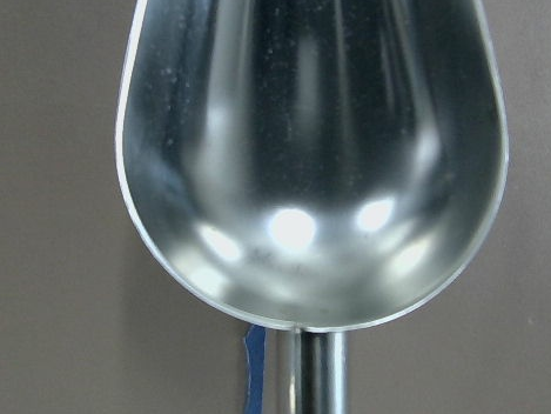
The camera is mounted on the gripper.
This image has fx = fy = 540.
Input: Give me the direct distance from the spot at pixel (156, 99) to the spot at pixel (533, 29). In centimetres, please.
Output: 17.3 cm
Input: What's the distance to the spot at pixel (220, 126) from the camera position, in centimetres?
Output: 16.1 cm
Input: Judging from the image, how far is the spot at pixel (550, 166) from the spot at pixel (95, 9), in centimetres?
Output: 20.7 cm
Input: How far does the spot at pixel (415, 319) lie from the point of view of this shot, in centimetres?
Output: 24.1 cm
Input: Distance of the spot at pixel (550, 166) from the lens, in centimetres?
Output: 24.1 cm
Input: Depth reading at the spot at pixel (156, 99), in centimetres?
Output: 15.5 cm
